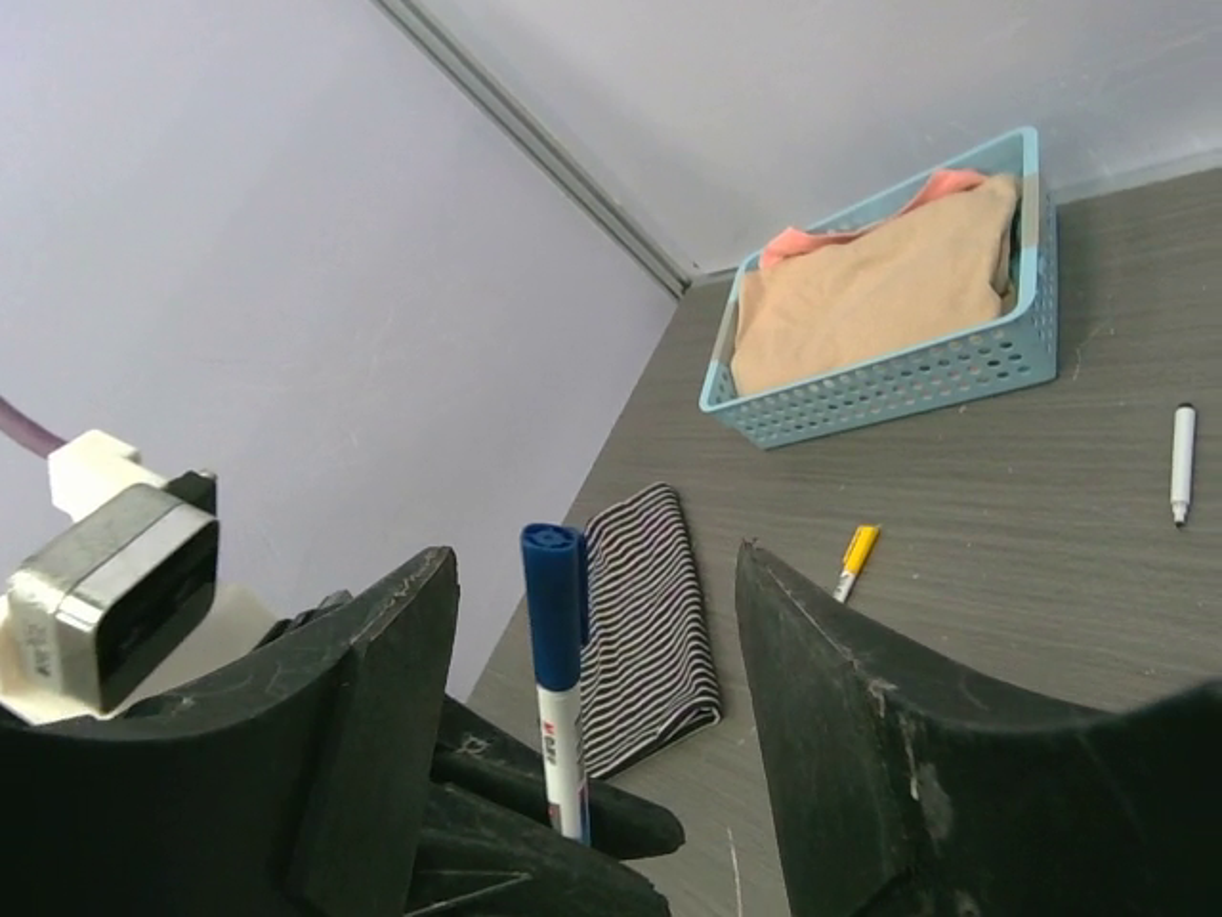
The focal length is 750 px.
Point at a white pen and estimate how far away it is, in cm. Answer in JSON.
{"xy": [1186, 415], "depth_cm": 45.8}
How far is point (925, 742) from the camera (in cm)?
6.1
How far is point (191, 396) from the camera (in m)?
0.753
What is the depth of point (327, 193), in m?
0.815
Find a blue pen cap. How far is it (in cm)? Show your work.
Location: (554, 553)
Edge pixels: (527, 607), (581, 607)
Size in pixels = 581 − 527 = 54 px
True size ≈ 1.1 cm
Depth = focal length × true size ÷ size in pixels = 750 × 1.1 ÷ 54 = 15.3 cm
